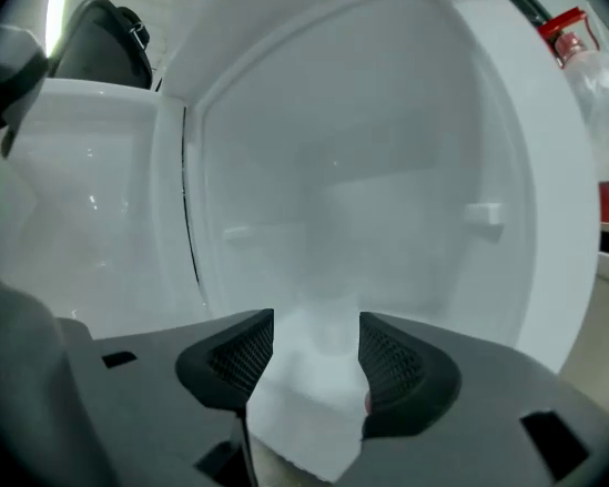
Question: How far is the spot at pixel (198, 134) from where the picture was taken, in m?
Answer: Approximately 0.144 meters.

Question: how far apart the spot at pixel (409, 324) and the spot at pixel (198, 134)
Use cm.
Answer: Roughly 23.8 centimeters.

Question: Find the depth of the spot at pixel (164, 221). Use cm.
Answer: Looks like 14.8 centimeters.

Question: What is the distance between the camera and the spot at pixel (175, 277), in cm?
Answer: Depth: 16.0 centimeters.

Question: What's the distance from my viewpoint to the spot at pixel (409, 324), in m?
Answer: Roughly 0.065 meters.

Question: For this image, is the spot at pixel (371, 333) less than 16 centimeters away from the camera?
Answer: yes

